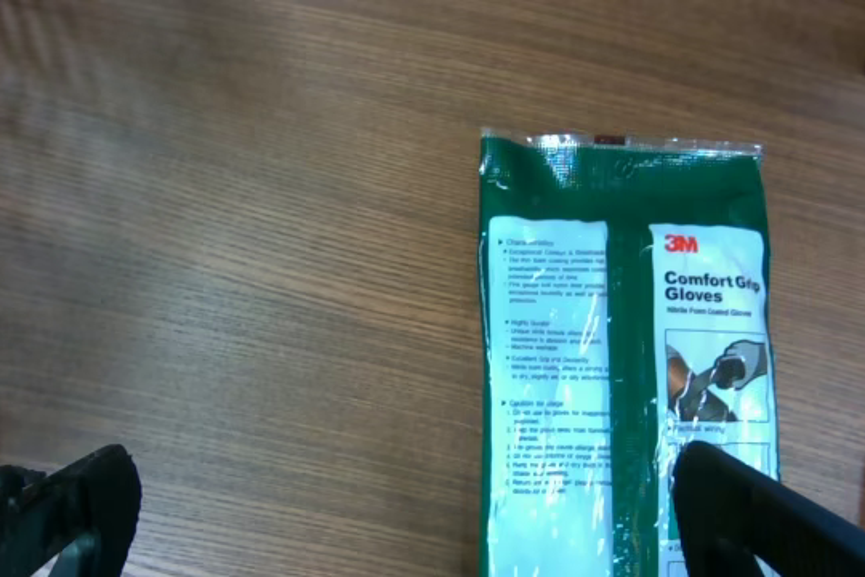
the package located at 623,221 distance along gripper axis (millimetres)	154
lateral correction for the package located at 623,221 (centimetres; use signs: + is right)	10
